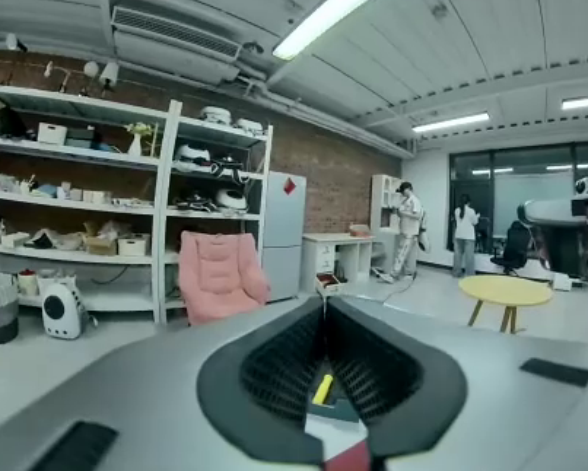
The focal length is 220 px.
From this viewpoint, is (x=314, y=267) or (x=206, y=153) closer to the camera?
(x=206, y=153)

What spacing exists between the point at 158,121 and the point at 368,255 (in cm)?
341.8

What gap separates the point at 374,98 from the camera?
2798mm

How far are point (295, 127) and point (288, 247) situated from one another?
6.054ft

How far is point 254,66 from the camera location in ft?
7.33

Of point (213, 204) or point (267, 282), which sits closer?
point (267, 282)

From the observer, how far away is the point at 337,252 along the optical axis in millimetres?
3792

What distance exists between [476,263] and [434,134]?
2.90m

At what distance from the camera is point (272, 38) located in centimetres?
172.7

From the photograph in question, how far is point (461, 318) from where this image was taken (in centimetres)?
224.4

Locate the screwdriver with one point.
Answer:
[324, 388]

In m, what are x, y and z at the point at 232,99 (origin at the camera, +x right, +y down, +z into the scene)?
(-0.857, -1.744, 2.522)

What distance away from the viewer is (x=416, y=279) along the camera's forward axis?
12.278ft

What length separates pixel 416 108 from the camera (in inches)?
102.41

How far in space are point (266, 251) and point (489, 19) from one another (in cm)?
320.2

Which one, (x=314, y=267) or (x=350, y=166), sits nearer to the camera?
(x=314, y=267)

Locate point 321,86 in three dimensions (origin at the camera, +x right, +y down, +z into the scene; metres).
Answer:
(0.364, -2.128, 2.681)

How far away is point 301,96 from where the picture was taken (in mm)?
3053
